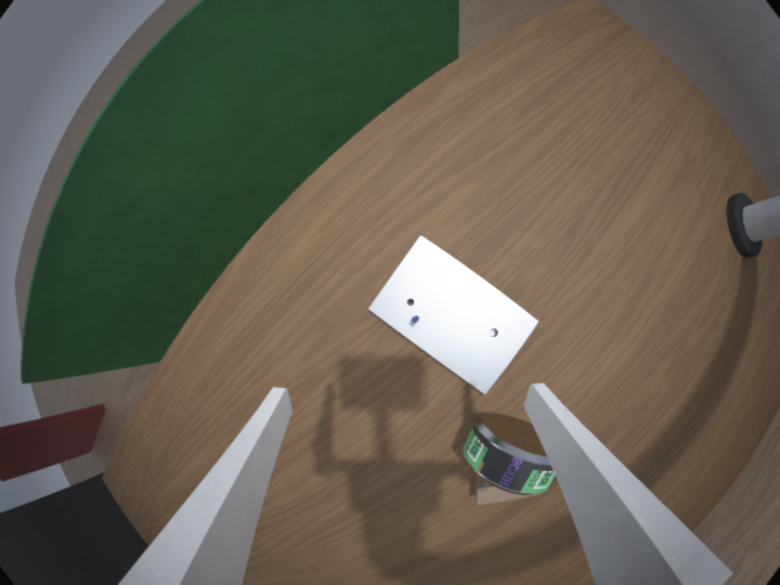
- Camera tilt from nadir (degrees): 10
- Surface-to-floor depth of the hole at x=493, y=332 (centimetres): 1
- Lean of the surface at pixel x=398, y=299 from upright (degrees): 90
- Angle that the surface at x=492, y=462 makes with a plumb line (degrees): 49
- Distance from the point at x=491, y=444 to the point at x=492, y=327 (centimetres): 10
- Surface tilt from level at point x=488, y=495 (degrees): 0
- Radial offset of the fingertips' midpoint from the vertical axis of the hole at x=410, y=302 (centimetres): 5
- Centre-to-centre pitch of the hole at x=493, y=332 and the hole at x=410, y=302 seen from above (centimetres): 8
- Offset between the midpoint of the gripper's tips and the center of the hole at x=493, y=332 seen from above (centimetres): 6
